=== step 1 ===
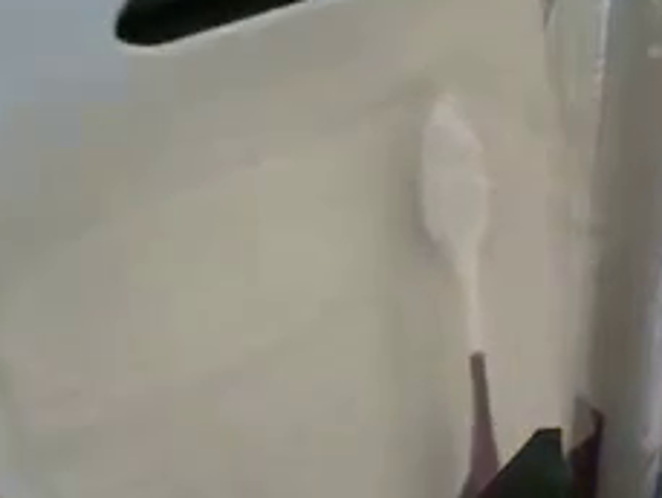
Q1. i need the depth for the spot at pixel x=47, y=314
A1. I'd estimate 17.0 cm.

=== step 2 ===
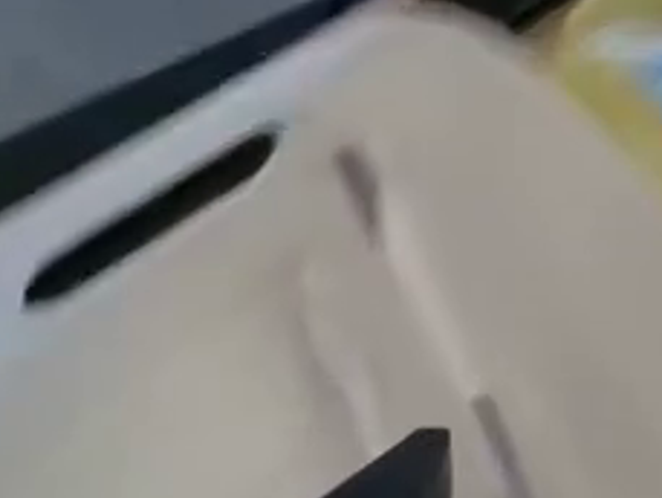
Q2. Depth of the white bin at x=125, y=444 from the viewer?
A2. Its depth is about 21.4 cm.

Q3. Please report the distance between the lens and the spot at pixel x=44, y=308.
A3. It's about 17.5 cm away.

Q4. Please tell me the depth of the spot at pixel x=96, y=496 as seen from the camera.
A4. Roughly 20.8 cm from the viewpoint.

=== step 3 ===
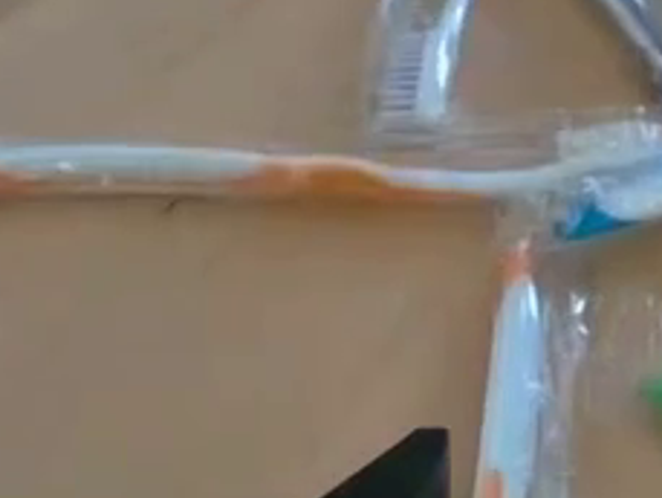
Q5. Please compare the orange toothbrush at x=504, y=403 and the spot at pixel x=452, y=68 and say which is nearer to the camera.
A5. The orange toothbrush at x=504, y=403 is the nearer one.

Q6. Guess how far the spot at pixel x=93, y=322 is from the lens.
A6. 21.4 cm, roughly.

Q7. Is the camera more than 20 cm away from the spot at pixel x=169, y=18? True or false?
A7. true

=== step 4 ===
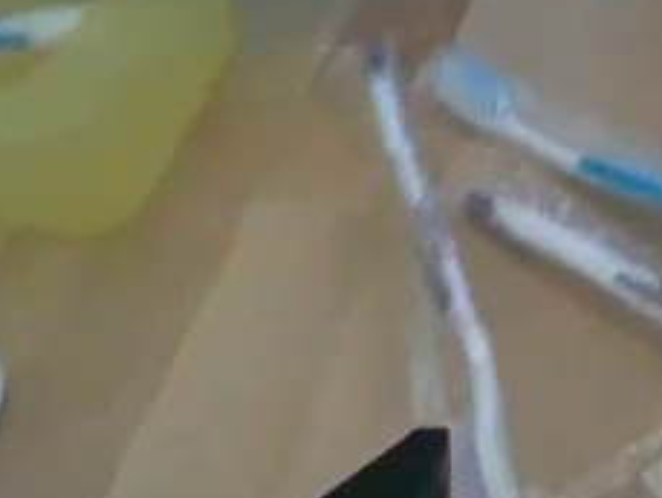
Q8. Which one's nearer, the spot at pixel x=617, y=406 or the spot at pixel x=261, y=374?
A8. The spot at pixel x=617, y=406 is closest.

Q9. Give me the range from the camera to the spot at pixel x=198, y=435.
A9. Roughly 26.4 cm from the viewpoint.

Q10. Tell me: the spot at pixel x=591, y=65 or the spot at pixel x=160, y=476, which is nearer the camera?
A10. The spot at pixel x=160, y=476, it seems.

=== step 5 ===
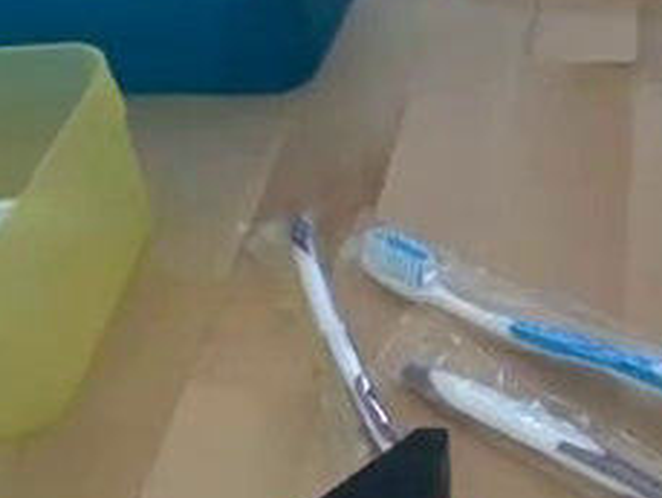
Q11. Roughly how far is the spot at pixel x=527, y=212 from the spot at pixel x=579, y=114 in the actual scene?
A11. About 5.9 cm.

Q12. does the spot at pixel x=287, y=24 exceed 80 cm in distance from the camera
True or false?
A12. false

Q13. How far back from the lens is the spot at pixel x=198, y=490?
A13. About 28.4 cm.

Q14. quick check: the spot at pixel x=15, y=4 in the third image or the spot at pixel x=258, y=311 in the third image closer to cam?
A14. The nearer one is the spot at pixel x=258, y=311 in the third image.

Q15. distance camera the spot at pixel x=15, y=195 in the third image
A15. The depth is 23.3 cm.

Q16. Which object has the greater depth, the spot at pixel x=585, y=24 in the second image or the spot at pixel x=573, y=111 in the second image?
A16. The spot at pixel x=585, y=24 in the second image is the farther one.

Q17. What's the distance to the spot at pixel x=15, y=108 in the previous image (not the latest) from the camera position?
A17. The spot at pixel x=15, y=108 in the previous image (not the latest) sits about 28.2 cm away.

